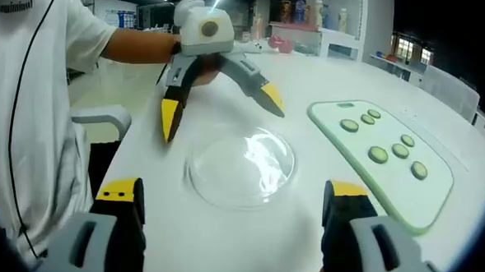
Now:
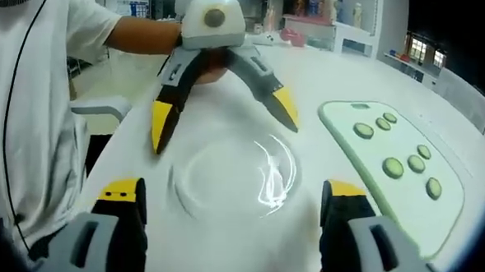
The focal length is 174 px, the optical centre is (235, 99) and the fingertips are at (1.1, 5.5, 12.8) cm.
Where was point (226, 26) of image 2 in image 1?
[218, 35]
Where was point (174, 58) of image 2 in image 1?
[174, 63]
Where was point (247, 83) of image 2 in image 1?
[237, 82]
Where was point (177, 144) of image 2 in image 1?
[182, 141]
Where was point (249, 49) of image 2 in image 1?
[238, 54]
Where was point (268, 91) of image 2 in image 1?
[256, 87]
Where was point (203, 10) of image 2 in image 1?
[200, 22]
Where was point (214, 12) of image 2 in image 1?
[209, 24]
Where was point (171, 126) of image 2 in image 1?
[177, 121]
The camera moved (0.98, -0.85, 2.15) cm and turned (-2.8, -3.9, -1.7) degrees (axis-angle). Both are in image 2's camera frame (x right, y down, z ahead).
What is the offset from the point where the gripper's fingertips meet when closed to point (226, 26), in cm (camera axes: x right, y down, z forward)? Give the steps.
Same point in image 1: (218, 35)
Lens distortion: small
With the camera's turn undone = (218, 35) rotated by (2.8, 3.9, 1.7) degrees = (232, 25)
Parallax in x = 232 - 226 = 6 px, too small to triangulate
Depth by eye ≈ 18.3 cm
Right of the camera ≈ -1.1 cm
Down from the camera ≈ -8.2 cm
From the fingertips = (right, down, depth) - fingertips = (-1.1, -8.2, 18.3) - (1.1, 5.5, 12.8) = (-2.2, -13.7, 5.5) cm
Between the fingers? no
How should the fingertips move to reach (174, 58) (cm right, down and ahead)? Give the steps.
Same point in image 1: (174, 63)
Lens distortion: small
With the camera's turn undone = (174, 63) rotated by (2.8, 3.9, 1.7) degrees = (188, 53)
Parallax in x = 188 - 174 = 14 px
Pixels from centre = 188 - 235 = -47 px
Depth = (focal length × move right - pixels from centre × move ahead) / parallax = (174 × 0.98 - (-47) × 2.15) / 14 = (170.52 - (-101.05)) / 14 = 271.57 / 14 = 19.4 cm
Right of the camera ≈ -7.3 cm
Down from the camera ≈ -4.8 cm
From the fingertips = (right, down, depth) - fingertips = (-7.3, -4.8, 19.4) - (1.1, 5.5, 12.8) = (-8.4, -10.3, 6.6) cm
Between the fingers? no
